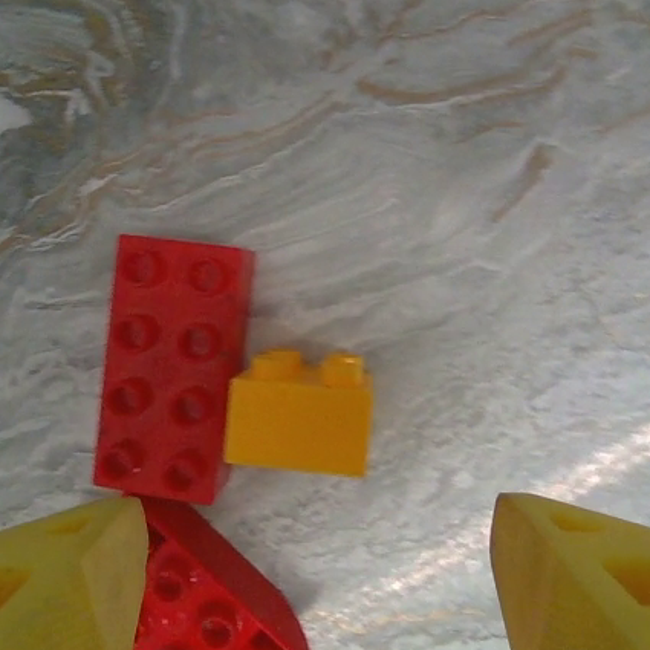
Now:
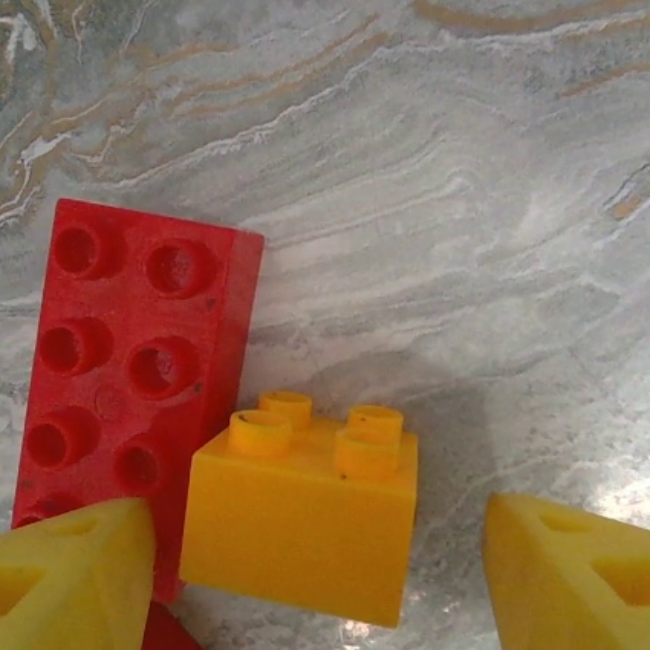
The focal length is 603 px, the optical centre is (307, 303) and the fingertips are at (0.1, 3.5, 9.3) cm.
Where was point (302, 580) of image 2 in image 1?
[305, 454]
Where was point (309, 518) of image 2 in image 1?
[307, 414]
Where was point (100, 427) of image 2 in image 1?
[158, 387]
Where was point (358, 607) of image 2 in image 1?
[339, 466]
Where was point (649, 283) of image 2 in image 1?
[516, 263]
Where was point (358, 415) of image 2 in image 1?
[333, 357]
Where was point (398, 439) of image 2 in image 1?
[360, 369]
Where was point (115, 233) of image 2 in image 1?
[161, 256]
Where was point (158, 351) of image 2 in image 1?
[194, 332]
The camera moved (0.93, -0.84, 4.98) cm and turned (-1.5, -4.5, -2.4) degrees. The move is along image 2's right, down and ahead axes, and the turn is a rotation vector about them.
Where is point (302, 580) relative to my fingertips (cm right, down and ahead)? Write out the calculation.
In image 1: (305, 454)
Lens distortion: small
With the camera's turn undone = (305, 454) rotated by (1.5, 4.5, 2.4) degrees = (346, 438)
Shift in y = 438 - 580 = -142 px
Pixels from centre = 438 - 303 = 135 px
Depth = (focal length · move down - pixels from centre · move ahead) / shift = (603 · (-0.84) - 135 · 4.98) / (-142) = (-506.52 - 672.3) / (-142) = -1178.82 / (-142) = 8.3 cm
Right of the camera = (x - centre x) · depth / focal length = (302 - 307) · 8.3 / 603 = -0.1 cm
Down from the camera = (y - centre y) · depth / focal length = (580 - 303) · 8.3 / 603 = 3.8 cm
Offset = (right, down, depth) - fingertips = (-0.1, 3.8, 8.3) - (0.1, 3.5, 9.3) = (-0.2, 0.3, -1.0) cm
Is that point where the fingertips would close? yes
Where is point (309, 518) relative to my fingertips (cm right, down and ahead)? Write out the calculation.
In image 1: (307, 414)
Lens distortion: small
With the camera's turn undone = (307, 414) rotated by (1.5, 4.5, 2.4) degrees = (350, 399)
Shift in y = 399 - 518 = -119 px
Pixels from centre = 399 - 303 = 96 px
Depth = (focal length · move down - pixels from centre · move ahead) / shift = (603 · (-0.84) - 96 · 4.98) / (-119) = (-506.52 - 478.08) / (-119) = -984.6 / (-119) = 8.3 cm
Right of the camera = (x - centre x) · depth / focal length = (309 - 307) · 8.3 / 603 = 0.0 cm
Down from the camera = (y - centre y) · depth / focal length = (518 - 303) · 8.3 / 603 = 3.0 cm
Offset = (right, down, depth) - fingertips = (0.0, 3.0, 8.3) - (0.1, 3.5, 9.3) = (-0.1, -0.5, -1.0) cm
Is that point where the fingertips would close? yes
